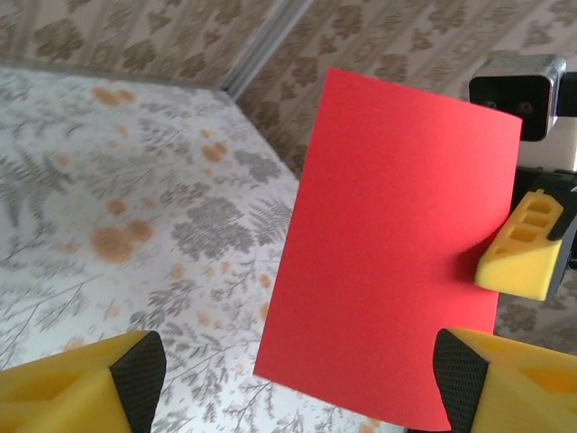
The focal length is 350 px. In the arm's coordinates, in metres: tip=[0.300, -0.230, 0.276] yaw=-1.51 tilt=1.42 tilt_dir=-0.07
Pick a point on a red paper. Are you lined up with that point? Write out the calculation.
Red paper: pixel (403, 198)
Where the gripper would land if lowered vertically: below the picture
Offset right in the picture ≈ 0.045 m
Offset up in the picture ≈ 0.081 m
Picture right, in the arm's axes = (cos(yaw), sin(yaw)) = (cos(-1.51), sin(-1.51)) = (0.061, -0.998)
Picture up, in the arm's axes = (-sin(yaw), cos(yaw)) = (0.998, 0.061)
Move = offset right × picture right + offset up × picture up = 0.045 × (0.061, -0.998) + 0.081 × (0.998, 0.061) = (0.084, -0.040) m
Goal = tip + move = (0.300, -0.230) + (0.084, -0.040) = (0.384, -0.270) m
Length of the move = √(0.084² + (-0.040)²) = 0.093 m
Lined up (within 0.02 m)? 0.093 ≥ 0.02, so no
